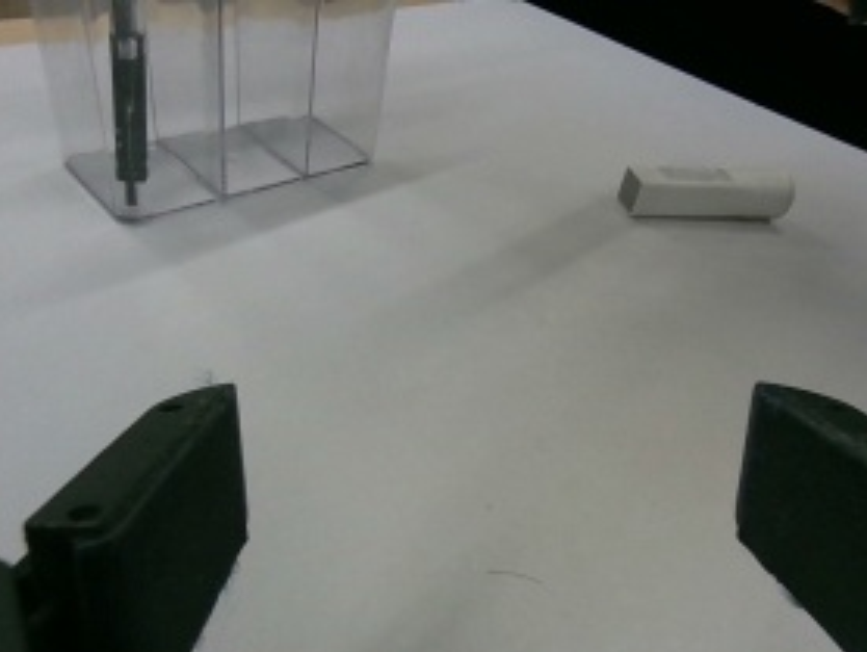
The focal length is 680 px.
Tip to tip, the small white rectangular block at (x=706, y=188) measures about 9 cm.
